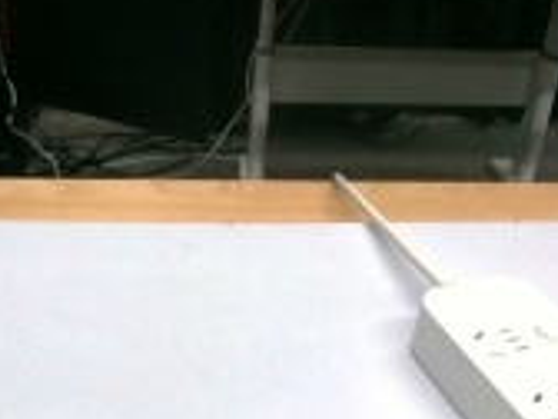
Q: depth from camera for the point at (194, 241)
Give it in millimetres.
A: approx. 461 mm
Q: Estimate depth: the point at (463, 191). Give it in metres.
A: approx. 0.60 m
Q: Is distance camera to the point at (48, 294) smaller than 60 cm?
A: yes
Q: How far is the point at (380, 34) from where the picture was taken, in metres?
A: approx. 2.17 m
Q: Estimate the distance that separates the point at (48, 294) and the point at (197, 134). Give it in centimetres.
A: approx. 175 cm
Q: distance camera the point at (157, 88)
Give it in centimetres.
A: approx. 208 cm
